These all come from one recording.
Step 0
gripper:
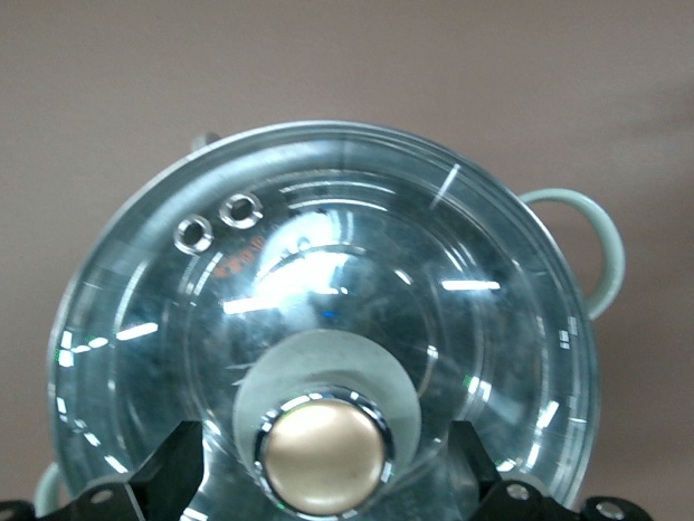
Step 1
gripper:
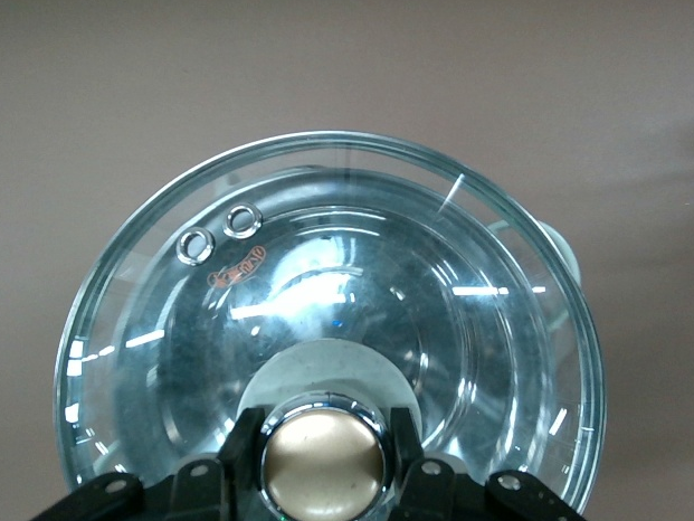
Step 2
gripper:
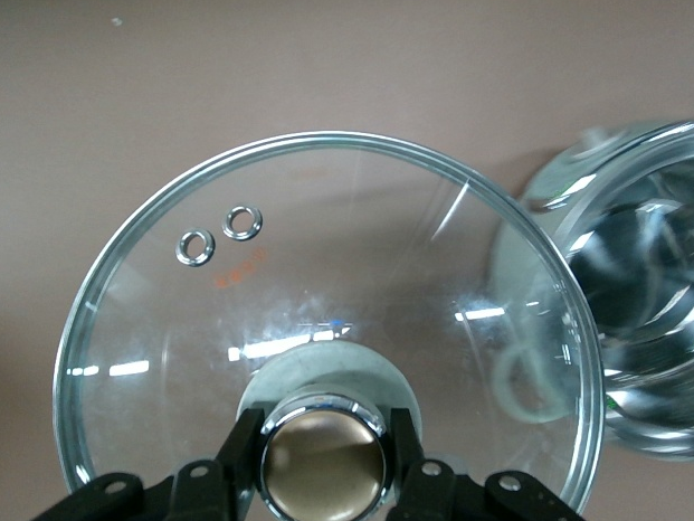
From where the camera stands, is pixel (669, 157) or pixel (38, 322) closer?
Pixel (669, 157)

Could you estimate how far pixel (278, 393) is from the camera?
15.8 cm

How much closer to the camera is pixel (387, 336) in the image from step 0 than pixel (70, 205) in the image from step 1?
14.8 cm

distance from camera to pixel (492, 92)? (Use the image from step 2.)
39.7 cm

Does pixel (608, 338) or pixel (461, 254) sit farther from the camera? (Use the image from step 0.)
Pixel (608, 338)

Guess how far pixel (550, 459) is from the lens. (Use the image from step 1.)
17.3 cm

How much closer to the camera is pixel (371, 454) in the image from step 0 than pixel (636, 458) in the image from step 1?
23.2 cm

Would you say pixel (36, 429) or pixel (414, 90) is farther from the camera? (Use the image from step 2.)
Pixel (36, 429)

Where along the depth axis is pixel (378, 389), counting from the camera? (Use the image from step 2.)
16.2 cm

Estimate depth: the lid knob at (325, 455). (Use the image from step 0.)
13.6 cm

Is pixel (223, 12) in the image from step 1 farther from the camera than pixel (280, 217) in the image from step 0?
Yep

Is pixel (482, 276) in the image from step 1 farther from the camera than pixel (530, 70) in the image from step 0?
Nope

